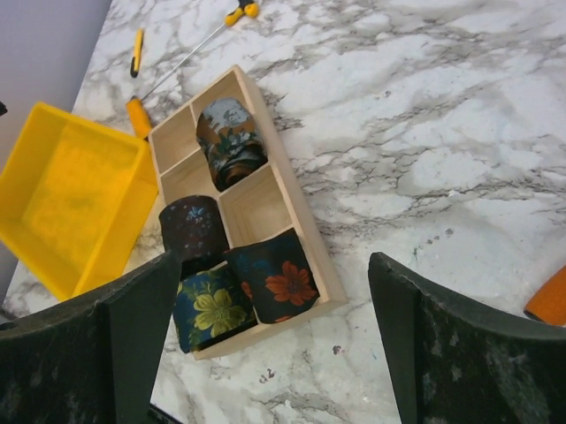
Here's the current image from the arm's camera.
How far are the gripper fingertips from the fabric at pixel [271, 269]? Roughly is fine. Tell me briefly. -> The fabric at pixel [271, 269] is located 0.15 m from the end effector's fingertips.
